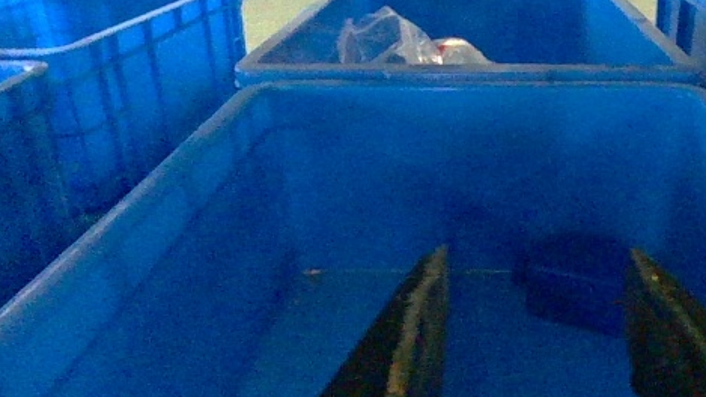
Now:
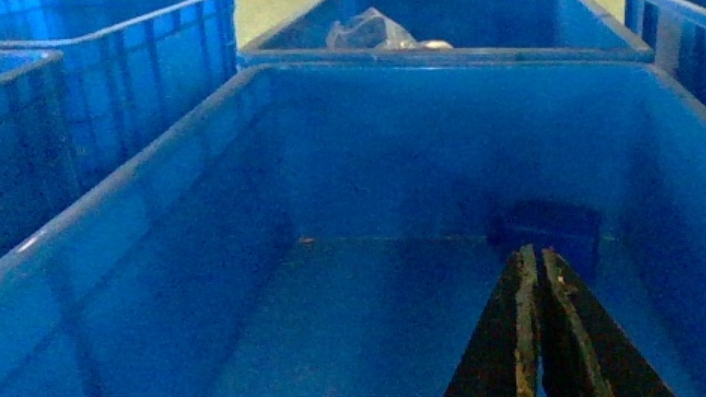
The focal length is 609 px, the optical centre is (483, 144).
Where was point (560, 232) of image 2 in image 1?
[593, 277]
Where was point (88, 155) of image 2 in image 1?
[79, 172]
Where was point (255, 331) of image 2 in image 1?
[252, 386]
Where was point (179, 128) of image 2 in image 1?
[159, 176]
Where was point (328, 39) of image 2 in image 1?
[339, 39]
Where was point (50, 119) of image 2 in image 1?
[33, 139]
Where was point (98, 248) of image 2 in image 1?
[47, 348]
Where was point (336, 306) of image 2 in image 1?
[342, 355]
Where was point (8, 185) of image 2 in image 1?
out of view
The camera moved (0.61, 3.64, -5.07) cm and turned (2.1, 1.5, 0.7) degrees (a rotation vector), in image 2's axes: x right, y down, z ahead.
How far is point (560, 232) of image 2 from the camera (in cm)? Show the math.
Same point in image 1: (593, 277)
Lens distortion: small
Corrected for the turn = (593, 277) rotated by (-2.1, -1.5, -0.7) degrees = (579, 299)
Parallax in y = 299 − 232 = 67 px
Pixels from centre = 299 − 144 = 155 px
Depth = (focal length × move down − pixels from centre × move ahead) ÷ parallax = (609 × 3.64 − 155 × (-5.07)) ÷ 67 = (2216.76 − (-785.85)) ÷ 67 = 3002.61 ÷ 67 = 44.8 cm
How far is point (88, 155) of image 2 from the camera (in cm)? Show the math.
Same point in image 1: (79, 172)
Lens distortion: small
Corrected for the turn = (79, 172) rotated by (-2.1, -1.5, -0.7) degrees = (55, 200)
Parallax in y = 200 − 155 = 45 px
Pixels from centre = 200 − 144 = 56 px
Depth = (focal length × move down − pixels from centre × move ahead) ÷ parallax = (609 × 3.64 − 56 × (-5.07)) ÷ 45 = (2216.76 − (-283.92)) ÷ 45 = 2500.68 ÷ 45 = 55.6 cm
